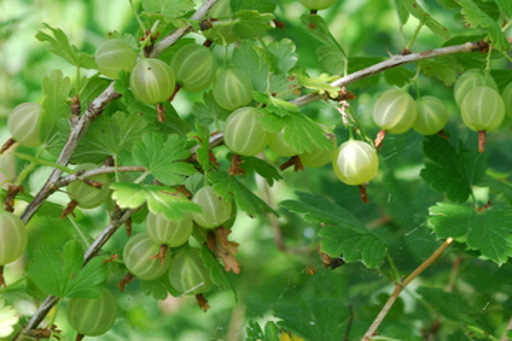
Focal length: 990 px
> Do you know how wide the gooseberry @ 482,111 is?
0.015 m
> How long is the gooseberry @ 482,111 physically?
0.021 m
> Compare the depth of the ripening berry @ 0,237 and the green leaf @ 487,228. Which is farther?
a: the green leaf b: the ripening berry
a
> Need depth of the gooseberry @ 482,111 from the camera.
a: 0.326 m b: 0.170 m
a
